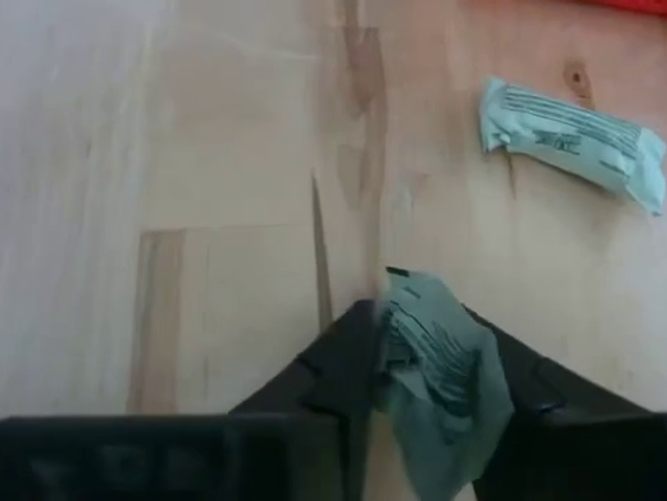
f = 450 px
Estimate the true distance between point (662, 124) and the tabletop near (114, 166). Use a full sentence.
The Euclidean distance from point (662, 124) to the tabletop near (114, 166) measures 15.9 centimeters.

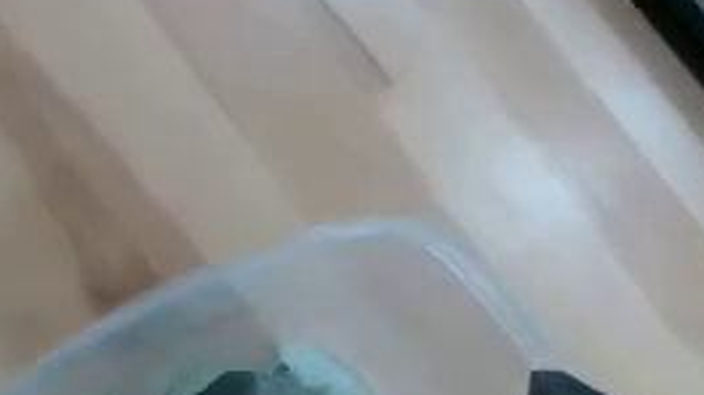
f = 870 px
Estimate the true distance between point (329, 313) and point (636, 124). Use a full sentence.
The Euclidean distance from point (329, 313) to point (636, 124) measures 14.8 centimeters.

